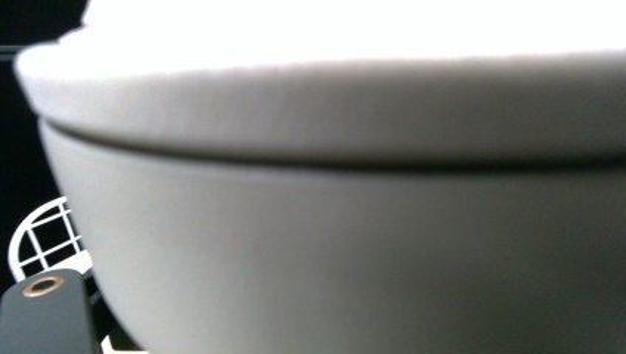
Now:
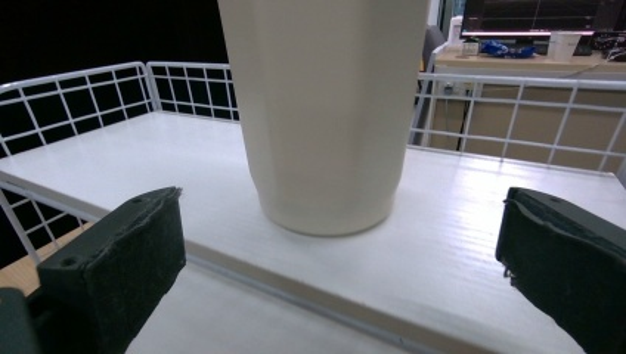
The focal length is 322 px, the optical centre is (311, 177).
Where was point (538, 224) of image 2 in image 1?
on the gripper
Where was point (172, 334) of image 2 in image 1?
out of view
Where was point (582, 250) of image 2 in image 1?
on the gripper
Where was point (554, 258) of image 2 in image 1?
on the gripper
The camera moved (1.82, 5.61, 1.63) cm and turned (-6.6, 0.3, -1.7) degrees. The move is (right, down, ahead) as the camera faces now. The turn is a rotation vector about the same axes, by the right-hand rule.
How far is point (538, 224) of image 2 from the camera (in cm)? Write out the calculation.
Match in image 1: it moves with the camera, so can't triangulate
Depth ≈ 7.5 cm
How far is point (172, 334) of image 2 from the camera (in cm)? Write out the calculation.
Match in image 1: out of view, so can't triangulate
Depth ≈ 31.4 cm
